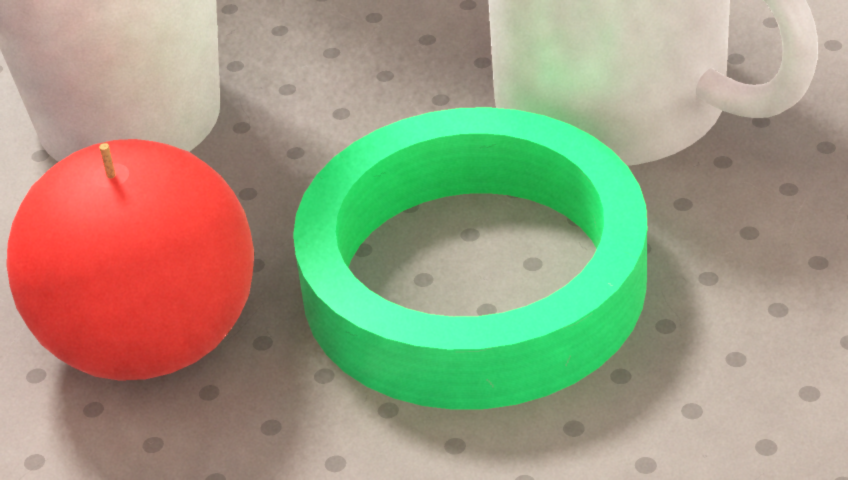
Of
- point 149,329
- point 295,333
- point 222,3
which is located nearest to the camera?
point 149,329

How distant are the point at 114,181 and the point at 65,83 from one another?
7.9cm

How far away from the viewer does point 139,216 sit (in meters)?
0.511

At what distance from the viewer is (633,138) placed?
594 millimetres

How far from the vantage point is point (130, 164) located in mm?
523

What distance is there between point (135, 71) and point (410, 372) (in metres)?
0.132

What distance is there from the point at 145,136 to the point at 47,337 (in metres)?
0.101

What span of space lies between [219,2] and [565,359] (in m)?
0.217

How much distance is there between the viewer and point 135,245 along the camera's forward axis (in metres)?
0.509

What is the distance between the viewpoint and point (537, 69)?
0.586 m

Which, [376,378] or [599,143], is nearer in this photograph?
[376,378]

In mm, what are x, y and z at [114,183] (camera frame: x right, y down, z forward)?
(-82, -15, 517)

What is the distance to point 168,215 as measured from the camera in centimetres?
51.4

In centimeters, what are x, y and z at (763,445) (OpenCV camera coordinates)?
(9.0, 5.4, 51.7)

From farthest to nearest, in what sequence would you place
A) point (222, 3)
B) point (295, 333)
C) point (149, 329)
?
point (222, 3)
point (295, 333)
point (149, 329)

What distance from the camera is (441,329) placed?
1.715 feet

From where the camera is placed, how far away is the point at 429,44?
0.652 meters

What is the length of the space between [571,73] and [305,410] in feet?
0.425

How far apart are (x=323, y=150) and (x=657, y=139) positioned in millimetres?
105

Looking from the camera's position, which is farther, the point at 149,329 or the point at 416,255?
the point at 416,255

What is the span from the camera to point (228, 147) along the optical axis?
2.038ft

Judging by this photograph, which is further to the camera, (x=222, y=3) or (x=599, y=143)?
(x=222, y=3)

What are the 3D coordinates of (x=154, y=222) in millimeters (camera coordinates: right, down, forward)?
(-71, -5, 512)
